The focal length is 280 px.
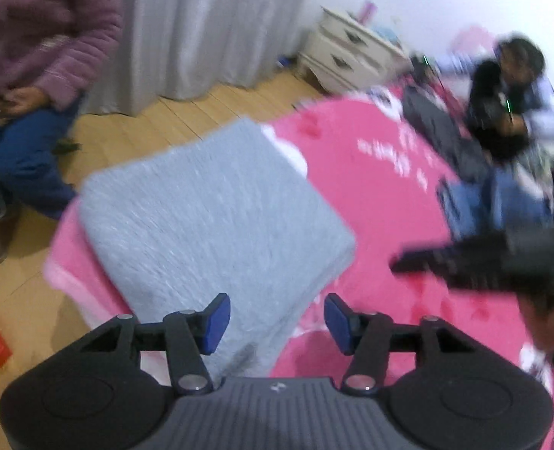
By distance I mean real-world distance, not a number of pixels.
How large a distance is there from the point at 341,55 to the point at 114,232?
5.326 ft

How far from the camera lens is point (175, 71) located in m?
1.062

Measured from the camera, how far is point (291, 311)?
0.818ft

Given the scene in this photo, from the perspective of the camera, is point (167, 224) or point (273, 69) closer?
point (167, 224)

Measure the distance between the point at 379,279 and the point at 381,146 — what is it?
32.7 cm

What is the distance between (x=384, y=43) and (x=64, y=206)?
1.573 meters

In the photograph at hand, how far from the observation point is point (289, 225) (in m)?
0.295

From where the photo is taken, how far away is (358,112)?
0.620 meters

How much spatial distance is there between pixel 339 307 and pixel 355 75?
1639mm

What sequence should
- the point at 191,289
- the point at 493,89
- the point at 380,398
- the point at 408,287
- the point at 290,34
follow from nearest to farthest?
the point at 380,398
the point at 191,289
the point at 408,287
the point at 493,89
the point at 290,34

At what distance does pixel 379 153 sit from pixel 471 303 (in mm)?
353

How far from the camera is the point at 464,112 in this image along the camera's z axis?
107.4cm

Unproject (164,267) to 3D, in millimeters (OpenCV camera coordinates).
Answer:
(-94, 35, 222)

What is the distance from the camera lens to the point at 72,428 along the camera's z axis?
1.35 inches

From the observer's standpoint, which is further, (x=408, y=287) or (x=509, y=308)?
(x=509, y=308)

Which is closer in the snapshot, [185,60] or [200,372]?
[200,372]

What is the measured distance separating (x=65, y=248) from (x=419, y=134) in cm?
83.1

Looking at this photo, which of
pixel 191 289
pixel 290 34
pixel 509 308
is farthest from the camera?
pixel 290 34

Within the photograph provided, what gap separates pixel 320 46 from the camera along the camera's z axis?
144.1cm

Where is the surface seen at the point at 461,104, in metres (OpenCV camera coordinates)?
(0.984, -0.651, 1.181)

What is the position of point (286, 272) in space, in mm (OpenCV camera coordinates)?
(9, 44, 263)

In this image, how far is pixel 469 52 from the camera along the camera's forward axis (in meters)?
1.190

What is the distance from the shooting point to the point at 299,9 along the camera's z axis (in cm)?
124.6
